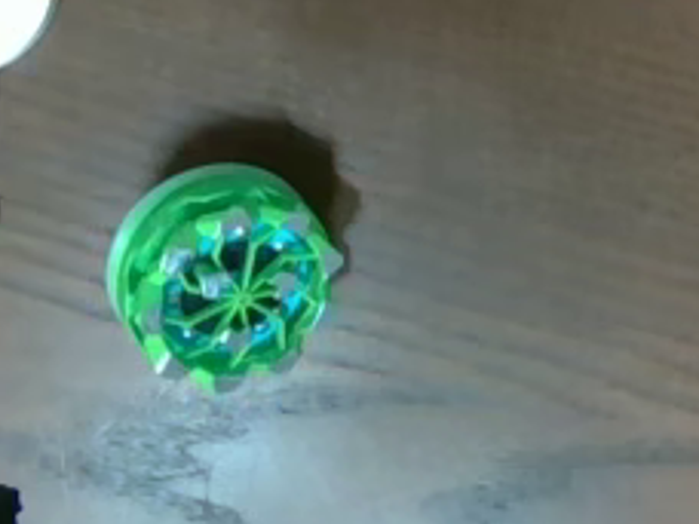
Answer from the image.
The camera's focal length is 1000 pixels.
1. is the green toy at pixel column 222, row 268 thinner than 3 cm across
Reply YES or NO.
NO.
2. What's the camera depth reading for the green toy at pixel column 222, row 268?
~22.9 cm.
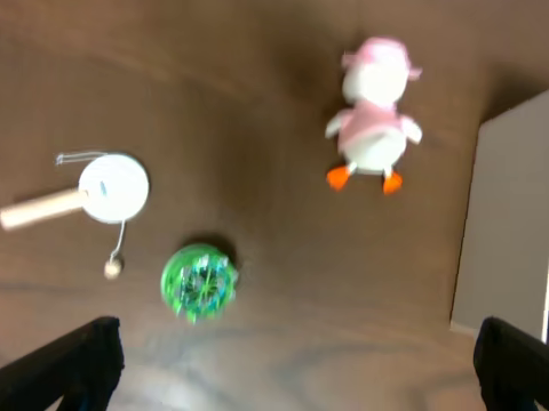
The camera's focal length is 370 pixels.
3. What's the camera depth reading for the pink-and-white toy at pixel column 371, row 126?
~28.3 cm.
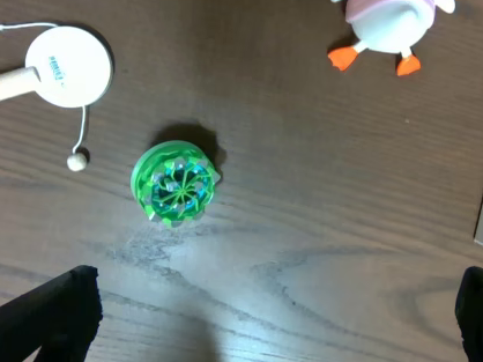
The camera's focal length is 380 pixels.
4. What's the camera depth reading for the green toy at pixel column 176, row 177?
~22.9 cm.
